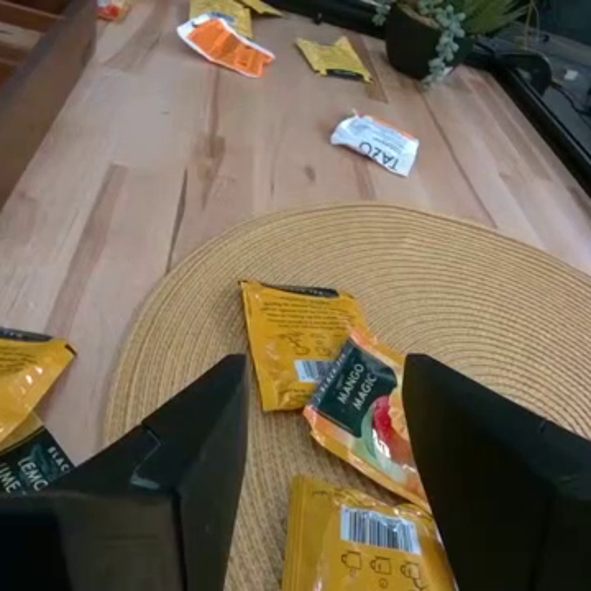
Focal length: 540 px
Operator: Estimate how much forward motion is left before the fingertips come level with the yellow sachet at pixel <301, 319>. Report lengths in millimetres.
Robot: around 135 millimetres
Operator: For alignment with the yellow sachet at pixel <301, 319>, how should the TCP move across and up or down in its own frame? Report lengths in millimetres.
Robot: left by 4 millimetres / down by 45 millimetres
